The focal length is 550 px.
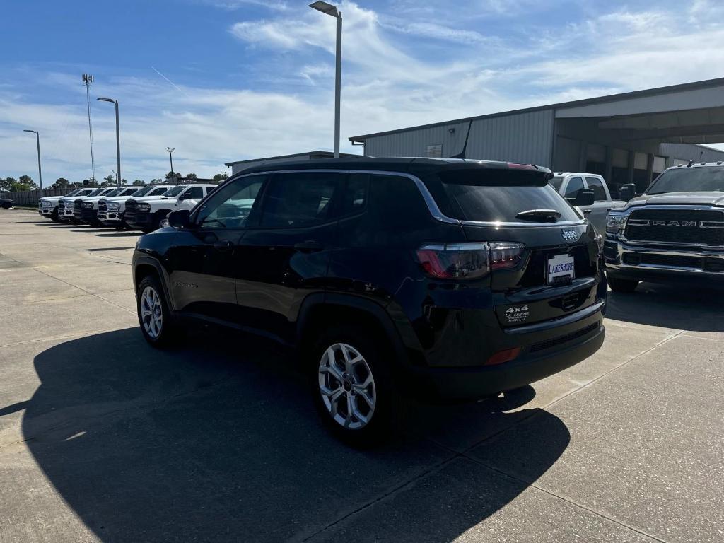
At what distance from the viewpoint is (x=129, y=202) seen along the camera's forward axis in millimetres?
20562

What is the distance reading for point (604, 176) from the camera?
25.4 meters

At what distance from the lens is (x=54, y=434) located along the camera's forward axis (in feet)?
11.7

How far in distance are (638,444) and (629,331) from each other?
304 cm

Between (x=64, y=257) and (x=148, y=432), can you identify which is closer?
(x=148, y=432)

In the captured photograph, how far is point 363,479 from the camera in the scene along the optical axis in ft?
9.93

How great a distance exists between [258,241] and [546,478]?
2.43 metres

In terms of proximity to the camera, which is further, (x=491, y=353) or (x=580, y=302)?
(x=580, y=302)

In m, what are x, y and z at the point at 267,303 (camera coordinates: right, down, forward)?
(-0.67, 0.23, 3.92)

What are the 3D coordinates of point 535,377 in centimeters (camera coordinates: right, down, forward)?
(99, 61, 316)

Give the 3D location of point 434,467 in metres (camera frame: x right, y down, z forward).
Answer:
(0.41, 1.12, 3.15)

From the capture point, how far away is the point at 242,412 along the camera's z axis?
3898mm

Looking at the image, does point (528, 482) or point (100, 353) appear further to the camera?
point (100, 353)

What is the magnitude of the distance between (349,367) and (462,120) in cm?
2075

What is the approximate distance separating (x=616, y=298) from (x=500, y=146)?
47.4ft

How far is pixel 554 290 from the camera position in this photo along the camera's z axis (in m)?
3.29

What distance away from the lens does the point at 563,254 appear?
3396mm

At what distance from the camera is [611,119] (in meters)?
20.7

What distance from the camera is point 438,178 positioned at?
3229 mm

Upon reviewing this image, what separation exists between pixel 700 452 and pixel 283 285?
2.77 metres

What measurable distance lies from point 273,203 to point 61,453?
212 centimetres

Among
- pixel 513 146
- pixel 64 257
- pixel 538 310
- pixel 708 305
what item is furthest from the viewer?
pixel 513 146

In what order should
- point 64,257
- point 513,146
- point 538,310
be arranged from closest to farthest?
point 538,310
point 64,257
point 513,146
